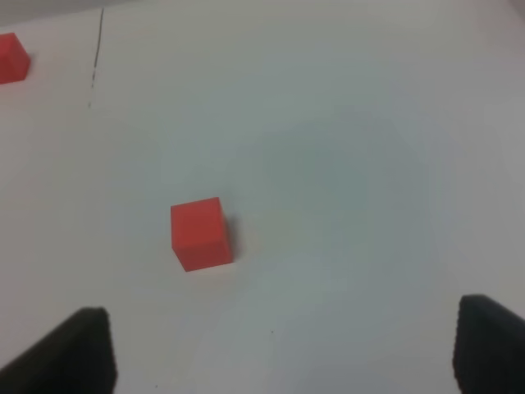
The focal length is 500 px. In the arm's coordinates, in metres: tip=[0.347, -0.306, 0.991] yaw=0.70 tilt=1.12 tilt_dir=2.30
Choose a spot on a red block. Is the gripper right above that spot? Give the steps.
Red block: pixel (199, 233)
Where the gripper would land: below the image
Error right in the image ≈ -0.052 m
Error up in the image ≈ 0.169 m
Image right, in the arm's axes = (cos(yaw), sin(yaw)) = (cos(0.70), sin(0.70)) = (0.765, 0.644)
Image up, in the arm's axes = (-sin(yaw), cos(yaw)) = (-0.644, 0.765)
Move = error right × image right + error up × image up = -0.052 × (0.765, 0.644) + 0.169 × (-0.644, 0.765) = (-0.149, 0.096) m
New position = tip + move = (0.347, -0.306) + (-0.149, 0.096) = (0.198, -0.210) m
Length of the move = √((-0.149)² + 0.096²) = 0.177 m
Lined up (within 0.02 m)? 0.177 ≥ 0.02, so no
